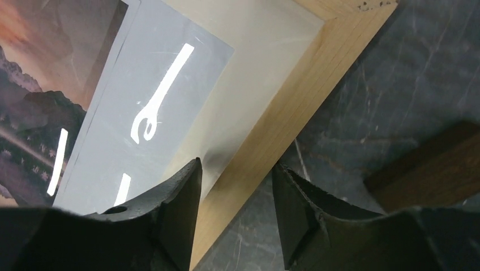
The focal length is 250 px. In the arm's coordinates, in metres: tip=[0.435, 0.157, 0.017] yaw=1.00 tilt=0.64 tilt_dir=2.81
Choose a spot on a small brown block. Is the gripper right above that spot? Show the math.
Small brown block: at (432, 178)
Spot straight below the gripper: (236, 163)
Offset right in the image ≈ 0.104 m
Offset up in the image ≈ 0.003 m
Image right, in the arm's axes = (cos(yaw), sin(yaw)) = (cos(1.00), sin(1.00)) = (0.540, 0.841)
Image up, in the arm's axes = (-sin(yaw), cos(yaw)) = (-0.841, 0.540)
Move = offset right × image right + offset up × image up = 0.104 × (0.540, 0.841) + 0.003 × (-0.841, 0.540) = (0.054, 0.089) m
New position = tip + move = (0.435, 0.157) + (0.054, 0.089) = (0.489, 0.246) m
Length of the move = √(0.054² + 0.089²) = 0.104 m
Lined up (within 0.02 m)? 0.104 ≥ 0.02, so no
